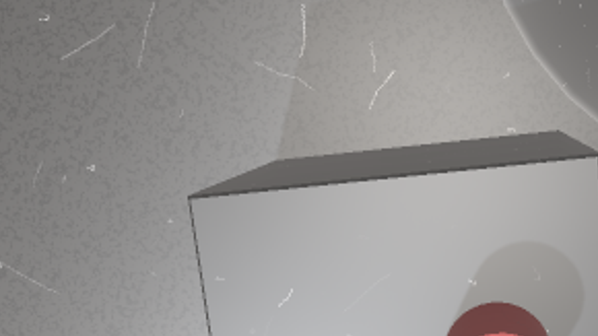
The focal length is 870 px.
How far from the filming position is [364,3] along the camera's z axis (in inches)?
11.51

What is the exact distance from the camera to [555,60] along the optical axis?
0.865ft

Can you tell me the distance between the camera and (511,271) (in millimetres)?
196

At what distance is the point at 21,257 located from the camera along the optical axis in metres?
0.324

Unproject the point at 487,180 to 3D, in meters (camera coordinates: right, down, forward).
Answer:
(0.043, 0.003, 0.195)

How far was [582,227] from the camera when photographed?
192mm

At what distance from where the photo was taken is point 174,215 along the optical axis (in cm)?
31.2

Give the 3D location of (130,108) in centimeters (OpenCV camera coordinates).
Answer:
(-5.6, -2.0, 31.1)

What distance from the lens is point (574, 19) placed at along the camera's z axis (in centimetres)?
26.6

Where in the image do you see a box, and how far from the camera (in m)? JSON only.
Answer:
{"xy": [392, 283], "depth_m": 0.202}

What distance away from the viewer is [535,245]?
7.66 inches
